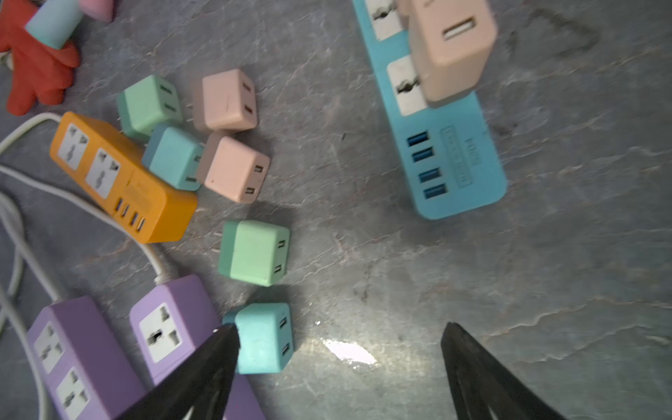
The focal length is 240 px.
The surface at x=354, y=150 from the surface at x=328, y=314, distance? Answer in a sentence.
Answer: The surface at x=328, y=314 lies at a distance from the surface at x=354, y=150 of about 12.0 centimeters.
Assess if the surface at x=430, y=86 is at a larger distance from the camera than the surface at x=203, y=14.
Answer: no
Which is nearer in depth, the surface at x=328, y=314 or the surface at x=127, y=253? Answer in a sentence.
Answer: Looking at the surface at x=328, y=314 and the surface at x=127, y=253, the camera sits closer to the surface at x=328, y=314.
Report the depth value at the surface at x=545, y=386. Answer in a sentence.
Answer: Measured from the camera, the surface at x=545, y=386 is 14.5 centimeters away.
